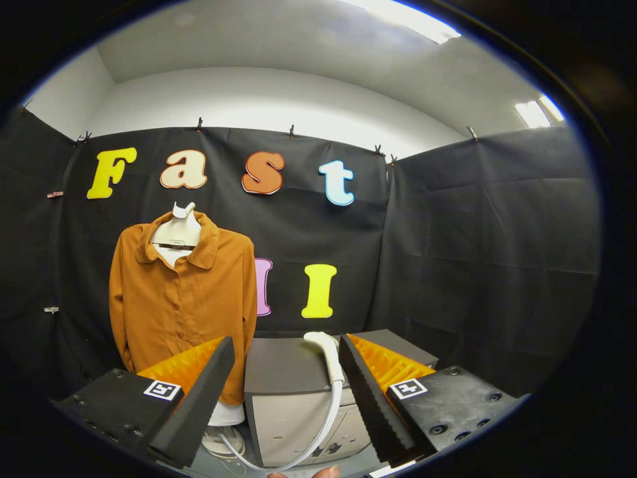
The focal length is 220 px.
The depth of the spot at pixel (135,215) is 28.4 inches.
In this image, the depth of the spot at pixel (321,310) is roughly 42.5 inches.
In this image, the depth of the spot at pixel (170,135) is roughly 31.6 inches.
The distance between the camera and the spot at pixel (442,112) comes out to 60.8 inches.
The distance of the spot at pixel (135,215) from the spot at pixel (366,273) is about 49.1 inches.
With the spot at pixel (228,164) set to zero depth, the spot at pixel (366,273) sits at 10.8 inches.
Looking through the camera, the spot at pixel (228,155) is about 36.7 inches away.
